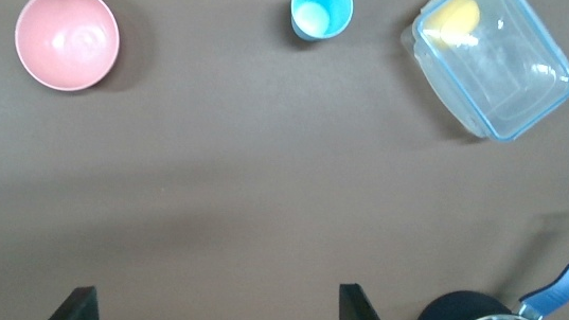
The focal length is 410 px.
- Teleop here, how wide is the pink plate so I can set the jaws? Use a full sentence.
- To fit around the pink plate, the fingers should spread 13.5 centimetres.
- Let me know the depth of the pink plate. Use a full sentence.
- The range from the camera to the pink plate is 58.1 centimetres.
